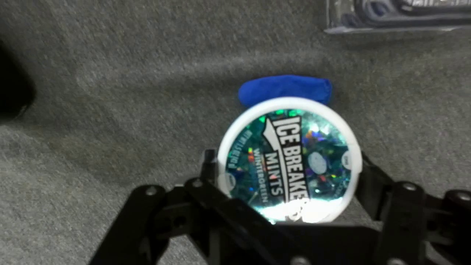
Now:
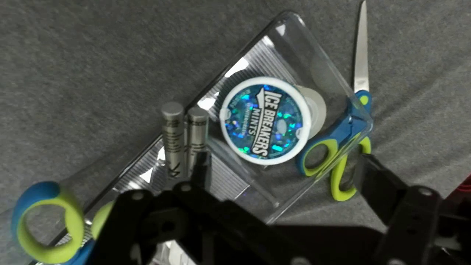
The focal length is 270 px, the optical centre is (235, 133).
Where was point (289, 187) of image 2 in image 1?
out of view
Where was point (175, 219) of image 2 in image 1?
on the gripper
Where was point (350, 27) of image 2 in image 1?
out of view
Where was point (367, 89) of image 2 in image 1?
out of view
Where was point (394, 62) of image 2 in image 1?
out of view
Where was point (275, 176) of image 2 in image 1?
out of view
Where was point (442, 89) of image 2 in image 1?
out of view
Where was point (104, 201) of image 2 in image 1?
out of view
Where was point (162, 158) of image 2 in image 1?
out of view
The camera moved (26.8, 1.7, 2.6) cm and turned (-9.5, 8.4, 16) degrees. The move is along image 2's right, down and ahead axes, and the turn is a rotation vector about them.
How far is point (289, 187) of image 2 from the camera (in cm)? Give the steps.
Same point in image 1: out of view, so can't triangulate
Estimated depth ≈ 29.5 cm
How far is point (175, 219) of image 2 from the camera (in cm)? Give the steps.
Same point in image 1: it moves with the camera, so can't triangulate
Estimated depth ≈ 11.3 cm
